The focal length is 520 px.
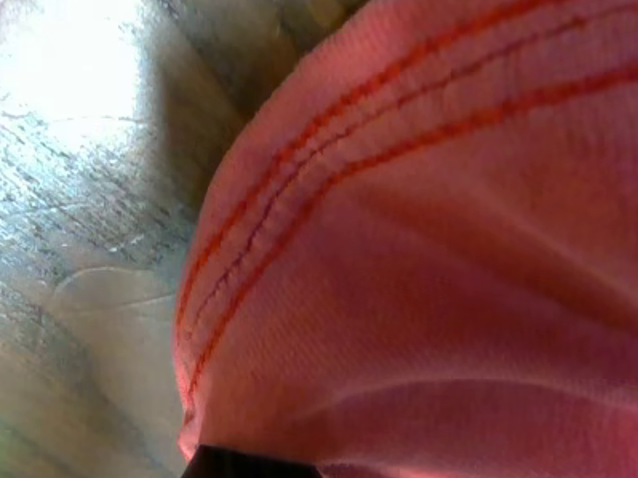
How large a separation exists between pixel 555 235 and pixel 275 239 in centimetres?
3.9

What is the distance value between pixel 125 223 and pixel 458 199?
0.151 feet

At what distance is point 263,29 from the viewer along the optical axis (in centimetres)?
5.9

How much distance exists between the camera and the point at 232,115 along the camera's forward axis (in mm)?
64

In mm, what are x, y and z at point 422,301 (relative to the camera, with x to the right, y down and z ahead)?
(15, 9, 80)

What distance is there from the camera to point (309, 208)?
0.072 metres

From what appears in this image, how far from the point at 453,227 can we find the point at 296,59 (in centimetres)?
3.2

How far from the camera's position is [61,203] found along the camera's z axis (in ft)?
0.227

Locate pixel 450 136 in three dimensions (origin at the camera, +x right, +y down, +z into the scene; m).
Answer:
(0.016, -0.013, 0.069)

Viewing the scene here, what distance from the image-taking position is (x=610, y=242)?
3.03 inches

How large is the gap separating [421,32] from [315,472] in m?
0.057

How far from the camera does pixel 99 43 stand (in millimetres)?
58

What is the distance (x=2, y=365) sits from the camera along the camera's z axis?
8.6 cm

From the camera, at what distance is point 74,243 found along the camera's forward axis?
0.240ft

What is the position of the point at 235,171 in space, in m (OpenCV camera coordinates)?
(-0.011, -0.009, 0.068)

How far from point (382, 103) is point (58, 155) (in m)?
0.042

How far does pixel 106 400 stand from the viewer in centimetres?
9.2

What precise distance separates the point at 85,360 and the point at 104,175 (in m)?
0.038
